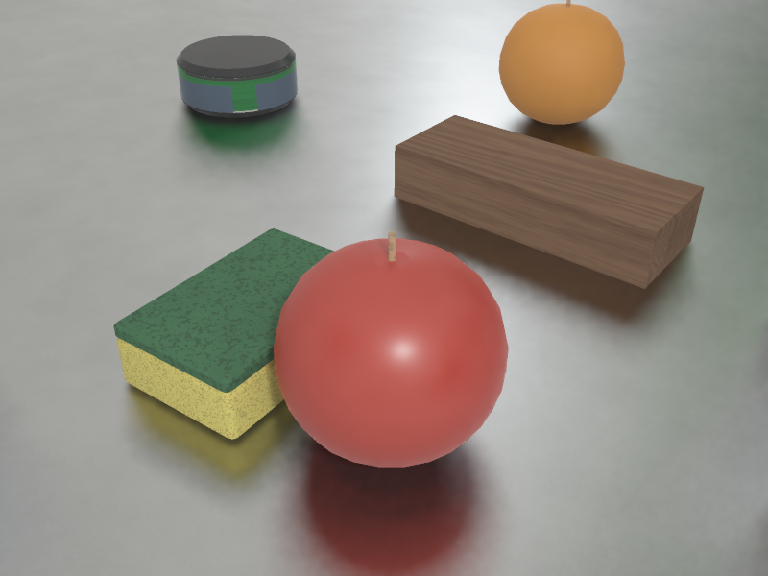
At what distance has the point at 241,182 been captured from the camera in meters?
0.502

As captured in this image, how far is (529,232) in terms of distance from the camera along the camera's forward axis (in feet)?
1.435

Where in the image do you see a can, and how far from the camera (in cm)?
[237, 75], 56.7 cm

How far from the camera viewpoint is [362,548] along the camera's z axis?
27.7 centimetres

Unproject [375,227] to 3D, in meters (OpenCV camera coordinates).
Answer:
(-0.004, -0.033, 0.458)

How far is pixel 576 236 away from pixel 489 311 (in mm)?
154

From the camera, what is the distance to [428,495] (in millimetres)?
297

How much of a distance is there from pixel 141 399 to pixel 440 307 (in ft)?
0.463

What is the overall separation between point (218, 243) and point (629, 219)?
21.0cm

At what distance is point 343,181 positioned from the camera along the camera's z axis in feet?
1.653

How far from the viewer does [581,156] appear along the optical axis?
45.9 centimetres

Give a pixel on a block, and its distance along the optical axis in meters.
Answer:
[549, 197], 0.420 meters

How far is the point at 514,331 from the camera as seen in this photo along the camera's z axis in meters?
0.379

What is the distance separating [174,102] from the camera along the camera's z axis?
0.611 m

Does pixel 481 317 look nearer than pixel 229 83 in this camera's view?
Yes

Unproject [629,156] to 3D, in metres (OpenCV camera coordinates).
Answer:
(0.157, -0.084, 0.536)

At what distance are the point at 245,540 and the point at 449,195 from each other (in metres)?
0.241

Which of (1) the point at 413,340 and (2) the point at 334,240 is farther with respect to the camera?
(2) the point at 334,240

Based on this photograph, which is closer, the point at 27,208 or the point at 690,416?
the point at 690,416
